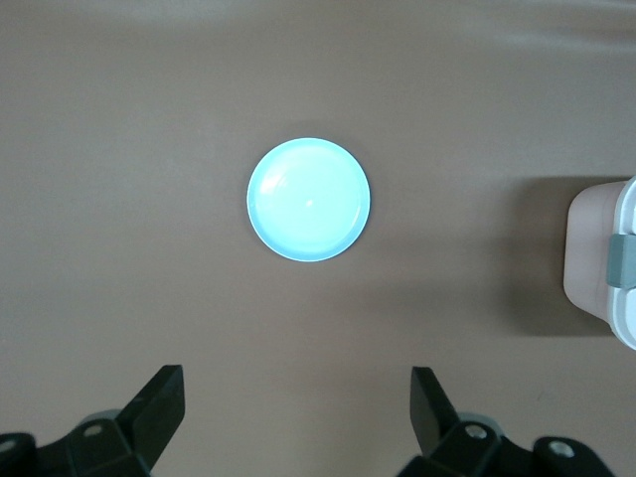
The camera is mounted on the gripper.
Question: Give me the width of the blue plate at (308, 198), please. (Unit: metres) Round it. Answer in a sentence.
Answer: From the image, the width of the blue plate at (308, 198) is estimated at 0.19 metres.

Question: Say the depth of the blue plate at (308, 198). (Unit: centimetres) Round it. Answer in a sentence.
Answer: In camera coordinates, the blue plate at (308, 198) has a depth of 59 centimetres.

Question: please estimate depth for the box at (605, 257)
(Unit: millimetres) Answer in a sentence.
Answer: Looking through the camera, the box at (605, 257) is about 492 millimetres away.

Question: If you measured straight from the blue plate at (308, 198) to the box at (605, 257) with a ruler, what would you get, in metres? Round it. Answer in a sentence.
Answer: The distance of the blue plate at (308, 198) from the box at (605, 257) is about 0.41 metres.

